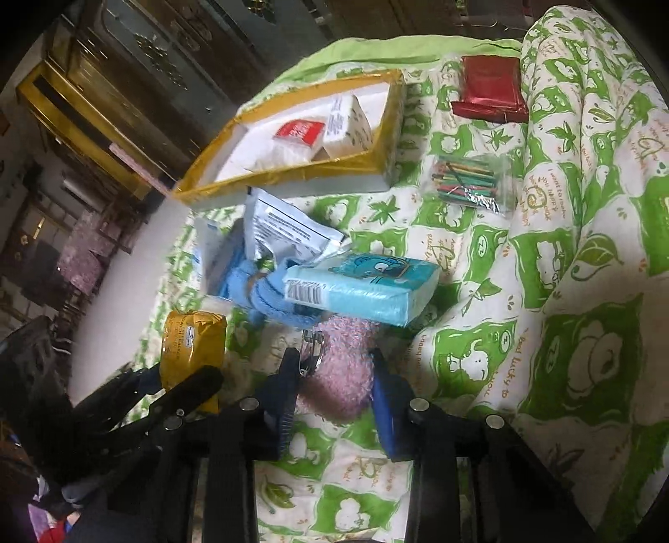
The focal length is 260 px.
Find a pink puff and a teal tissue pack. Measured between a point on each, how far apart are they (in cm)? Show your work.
Pink puff: pixel (338, 391), depth: about 10.6 cm
Teal tissue pack: pixel (386, 289), depth: about 11.2 cm
Gap in the image plane: about 5.0 cm
Depth gap = 11.2 - 10.6 = 0.6 cm
Total distance = sqrt(gap in the image plane^2 + depth gap^2) = sqrt(5.0^2 + 0.6^2) = 5.0 cm
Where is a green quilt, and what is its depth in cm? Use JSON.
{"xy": [540, 327], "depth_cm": 8.1}
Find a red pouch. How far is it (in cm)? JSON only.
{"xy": [491, 95], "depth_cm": 16.2}
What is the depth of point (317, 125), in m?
0.24
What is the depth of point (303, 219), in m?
0.19
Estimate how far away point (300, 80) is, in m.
0.32
